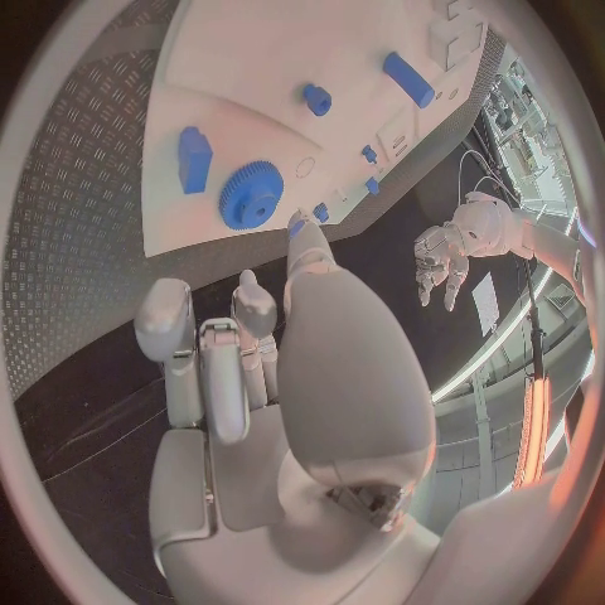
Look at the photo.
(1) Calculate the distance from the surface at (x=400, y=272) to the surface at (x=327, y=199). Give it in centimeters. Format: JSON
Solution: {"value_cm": 87.6}
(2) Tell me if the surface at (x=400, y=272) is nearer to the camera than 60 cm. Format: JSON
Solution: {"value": false}
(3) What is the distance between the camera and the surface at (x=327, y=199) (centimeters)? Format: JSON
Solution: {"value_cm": 25.0}
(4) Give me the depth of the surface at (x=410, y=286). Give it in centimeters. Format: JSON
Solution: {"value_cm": 90.1}
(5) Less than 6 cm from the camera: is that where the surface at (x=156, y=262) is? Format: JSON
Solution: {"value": false}
